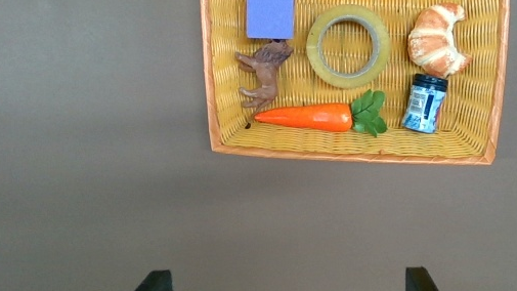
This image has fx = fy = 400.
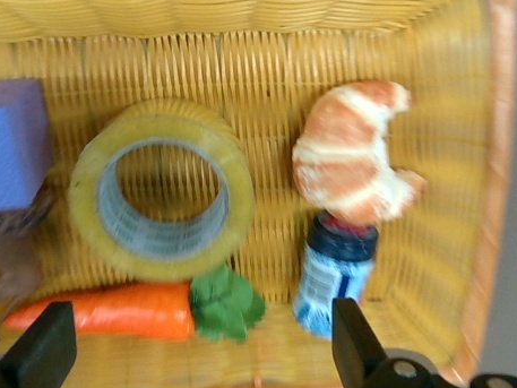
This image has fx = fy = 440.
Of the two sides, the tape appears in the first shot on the right.
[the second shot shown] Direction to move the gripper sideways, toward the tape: left.
